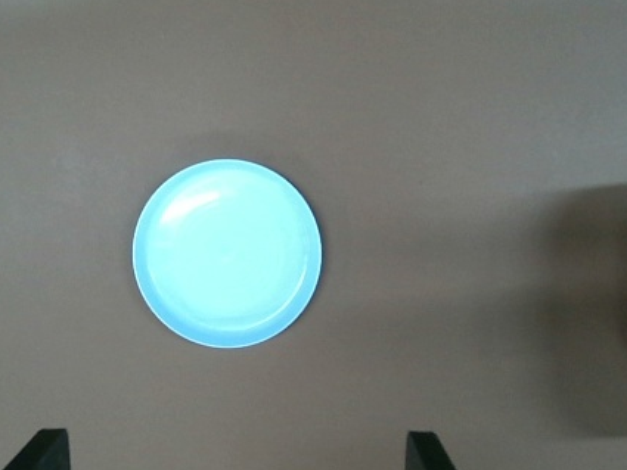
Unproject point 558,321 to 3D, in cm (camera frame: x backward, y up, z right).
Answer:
(-58.9, -8.8, 24.5)

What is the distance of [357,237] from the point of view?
0.577m

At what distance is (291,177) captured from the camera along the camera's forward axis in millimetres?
572

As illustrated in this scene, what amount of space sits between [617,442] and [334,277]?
33.6 cm

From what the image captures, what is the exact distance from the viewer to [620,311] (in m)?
0.592

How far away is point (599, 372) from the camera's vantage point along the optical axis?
0.593m

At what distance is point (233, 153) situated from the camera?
1.864 feet

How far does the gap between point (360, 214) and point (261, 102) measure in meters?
0.148

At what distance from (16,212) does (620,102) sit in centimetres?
61.2

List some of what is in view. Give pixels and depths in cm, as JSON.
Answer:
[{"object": "plate", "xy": [229, 254], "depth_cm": 56.6}]

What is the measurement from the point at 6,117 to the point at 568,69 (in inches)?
22.09

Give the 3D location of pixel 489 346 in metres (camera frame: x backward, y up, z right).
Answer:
(-0.587, -0.113, 0.176)

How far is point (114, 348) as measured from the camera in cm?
56.8

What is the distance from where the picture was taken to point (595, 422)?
0.595 metres

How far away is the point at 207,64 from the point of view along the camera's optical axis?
56.4 centimetres
